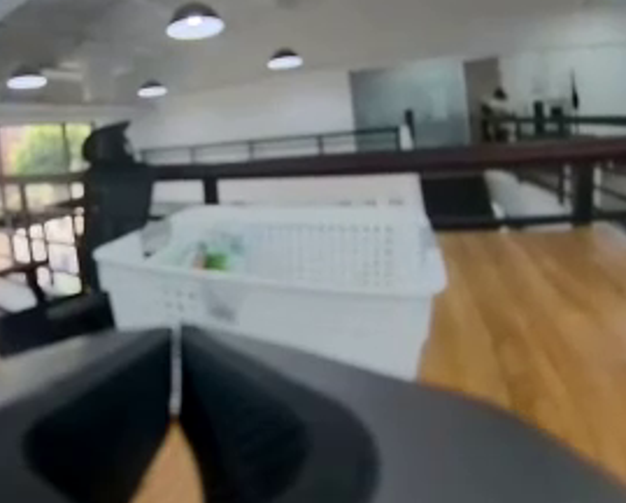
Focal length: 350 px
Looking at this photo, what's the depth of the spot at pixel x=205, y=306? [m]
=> approximately 0.332 m
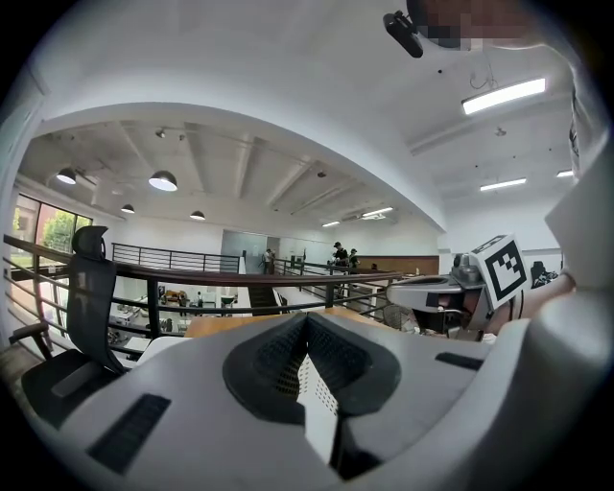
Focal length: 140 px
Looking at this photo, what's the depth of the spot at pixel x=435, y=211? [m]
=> approximately 2.861 m
